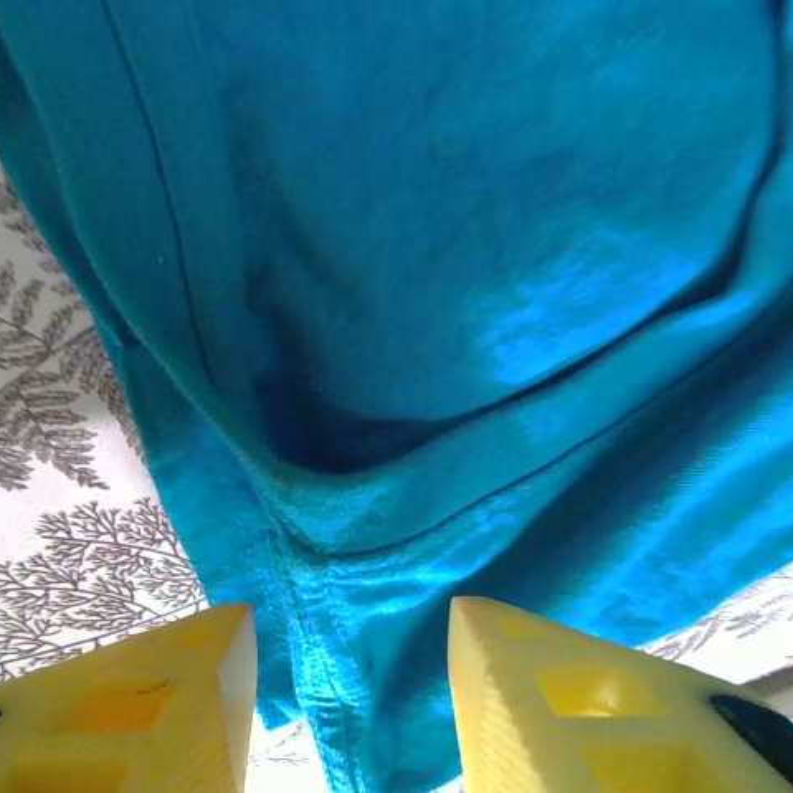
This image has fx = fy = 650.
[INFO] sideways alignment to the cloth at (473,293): Right 2.2 centimeters.
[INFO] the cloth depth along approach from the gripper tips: 4.2 centimeters.
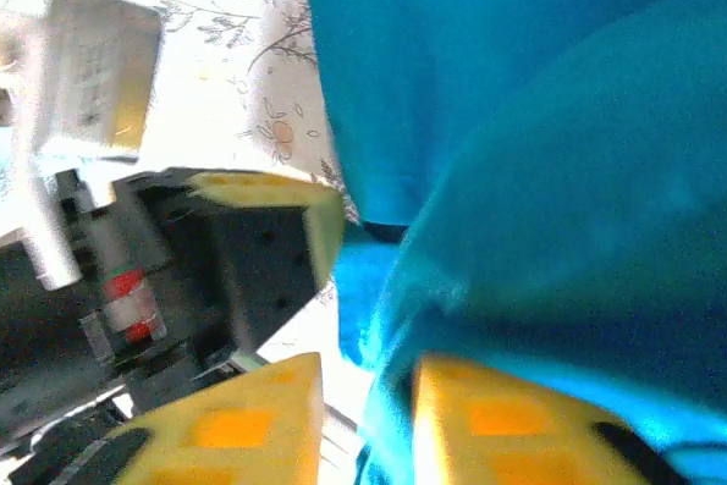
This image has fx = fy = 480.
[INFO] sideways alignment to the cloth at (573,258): Right 4.5 centimeters.
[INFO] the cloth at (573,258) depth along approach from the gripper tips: 1.8 centimeters.
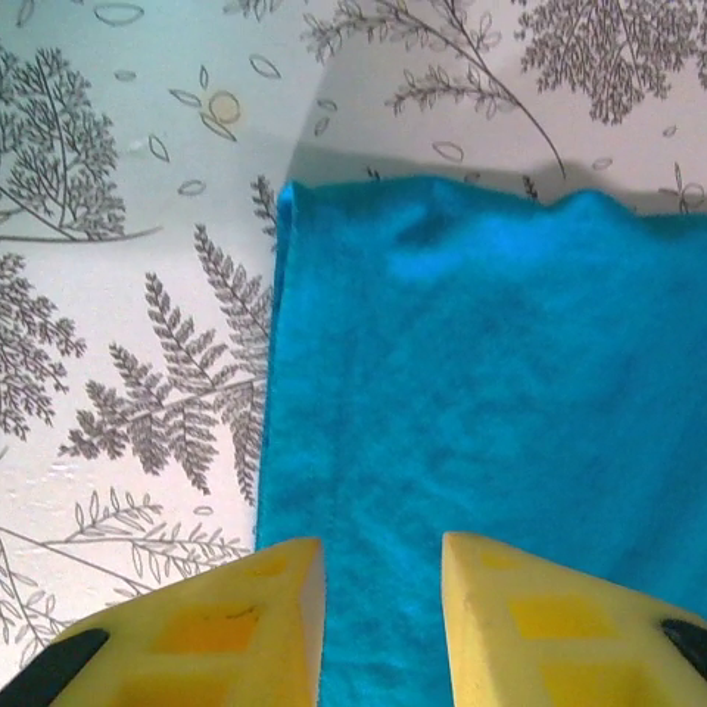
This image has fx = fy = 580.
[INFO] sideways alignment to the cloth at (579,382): Right 5.8 centimeters.
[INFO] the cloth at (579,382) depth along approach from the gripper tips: 7.8 centimeters.
